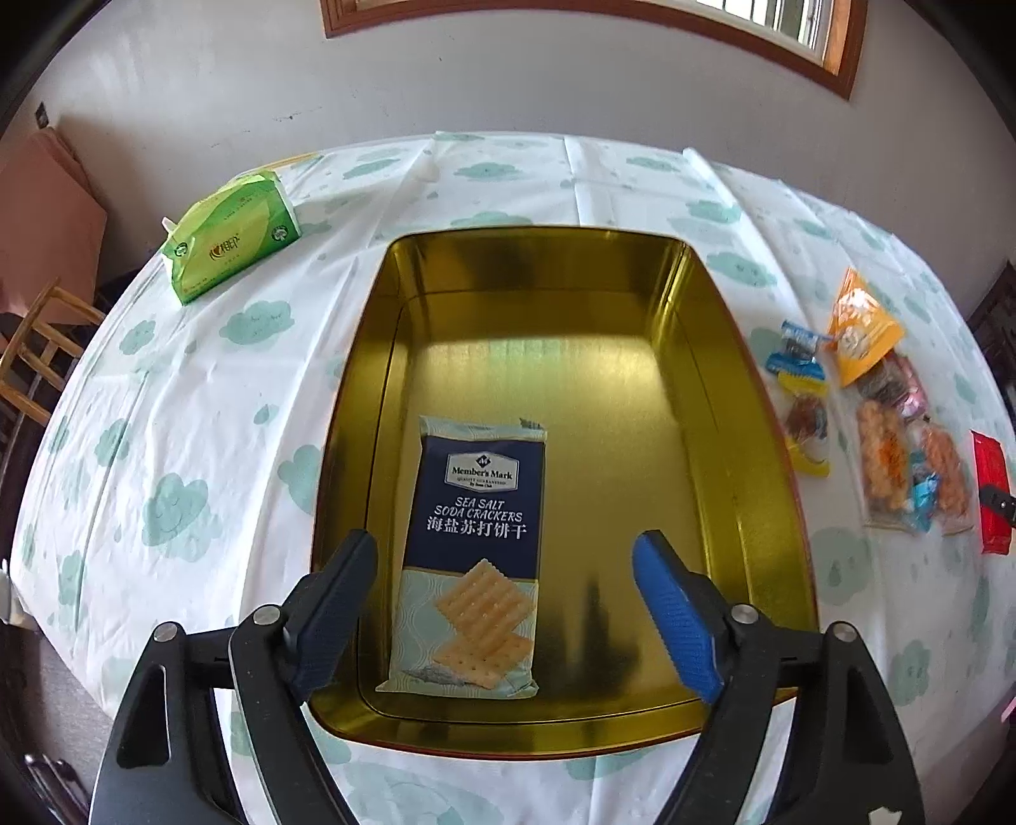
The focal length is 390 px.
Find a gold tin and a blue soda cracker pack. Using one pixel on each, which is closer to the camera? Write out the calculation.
Gold tin: pixel (604, 336), depth ≈ 21.9 cm
Blue soda cracker pack: pixel (463, 631), depth ≈ 12.9 cm
Depths: 12.9 < 21.9
Closer to the camera: blue soda cracker pack
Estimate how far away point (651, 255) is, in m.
0.202
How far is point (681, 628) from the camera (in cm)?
7.8
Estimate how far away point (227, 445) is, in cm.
19.0
